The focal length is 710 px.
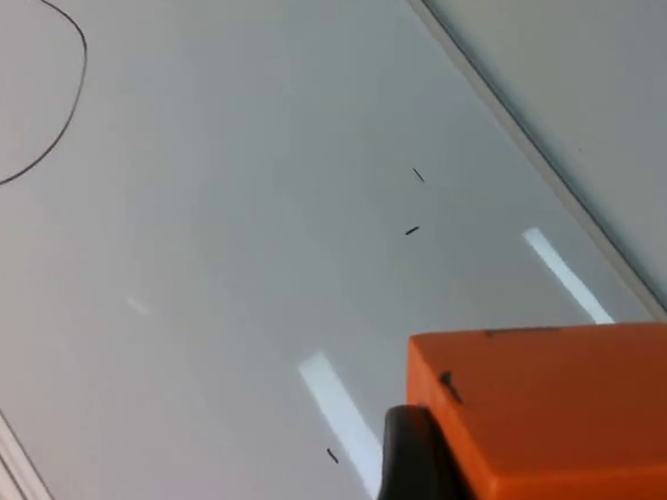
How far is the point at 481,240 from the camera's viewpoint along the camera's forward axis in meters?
0.459

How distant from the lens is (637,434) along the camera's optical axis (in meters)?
0.093

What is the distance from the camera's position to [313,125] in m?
0.459

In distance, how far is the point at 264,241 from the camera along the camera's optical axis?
41.9cm

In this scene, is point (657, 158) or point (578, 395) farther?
point (657, 158)

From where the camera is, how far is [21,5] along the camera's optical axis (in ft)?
1.428

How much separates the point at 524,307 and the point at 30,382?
0.288 meters

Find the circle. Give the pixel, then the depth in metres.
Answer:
(14, 81), 0.415 metres

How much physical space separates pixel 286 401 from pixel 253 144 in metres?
0.160

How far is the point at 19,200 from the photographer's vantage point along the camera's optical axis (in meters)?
0.391

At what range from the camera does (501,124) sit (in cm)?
50.1

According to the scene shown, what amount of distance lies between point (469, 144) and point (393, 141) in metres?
0.055

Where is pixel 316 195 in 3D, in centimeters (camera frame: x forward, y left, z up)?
(43.9, 1.1, 3.4)

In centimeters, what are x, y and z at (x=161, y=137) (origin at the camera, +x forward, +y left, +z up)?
(42.7, 10.4, 6.7)

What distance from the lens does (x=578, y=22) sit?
1.862 feet

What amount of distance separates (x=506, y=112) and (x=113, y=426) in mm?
334

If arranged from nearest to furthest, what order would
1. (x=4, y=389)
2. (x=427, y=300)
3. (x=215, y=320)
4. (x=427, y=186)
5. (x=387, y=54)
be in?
(x=4, y=389) < (x=215, y=320) < (x=427, y=300) < (x=427, y=186) < (x=387, y=54)

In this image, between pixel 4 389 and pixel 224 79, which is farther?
pixel 224 79
